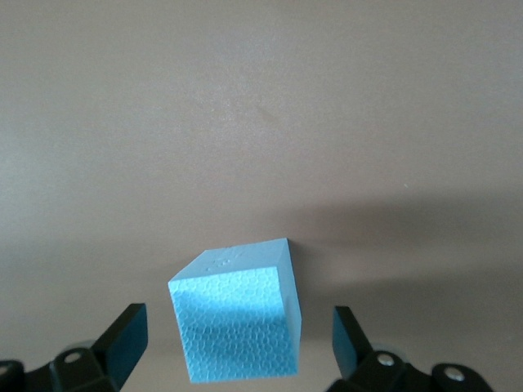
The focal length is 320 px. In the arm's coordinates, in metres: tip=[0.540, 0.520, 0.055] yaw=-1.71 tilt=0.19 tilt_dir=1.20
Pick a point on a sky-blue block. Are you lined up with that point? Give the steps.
Sky-blue block: at (234, 296)
Where the gripper would land: (242, 312)
Error right in the picture: about 0.001 m
Error up in the picture: about 0.015 m
Picture right, in the arm's axes = (cos(yaw), sin(yaw)) = (cos(-1.71), sin(-1.71)) = (-0.139, -0.990)
Picture up, in the arm's axes = (-sin(yaw), cos(yaw)) = (0.990, -0.139)
Move = error right * picture right + error up * picture up = 0.001 * (-0.139, -0.990) + 0.015 * (0.990, -0.139) = (0.015, -0.003) m
Goal = tip + move = (0.540, 0.520) + (0.015, -0.003) = (0.555, 0.517) m
Length of the move = sqrt(0.015^2 + (-0.003)^2) = 0.015 m
Lined up (within 0.02 m)? 0.015 < 0.02, so yes
